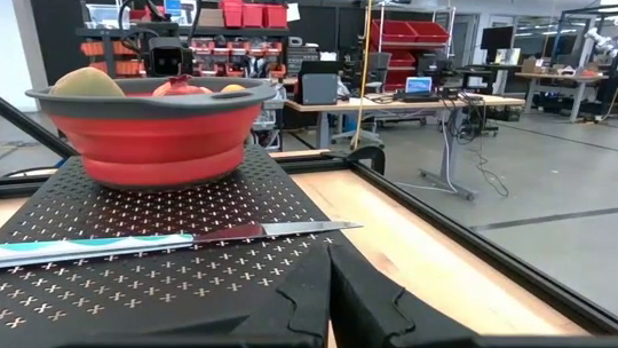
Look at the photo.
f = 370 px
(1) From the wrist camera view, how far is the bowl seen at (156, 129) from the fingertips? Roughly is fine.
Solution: Around 8 in to the bowl seen at (156, 129).
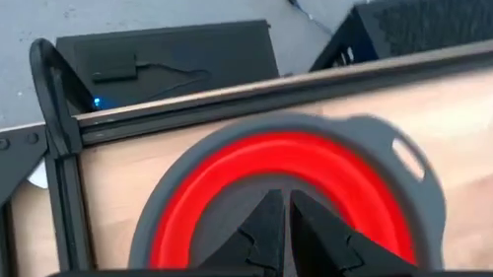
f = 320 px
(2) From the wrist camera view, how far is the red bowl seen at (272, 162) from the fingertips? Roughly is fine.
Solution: Around 6 in to the red bowl seen at (272, 162).
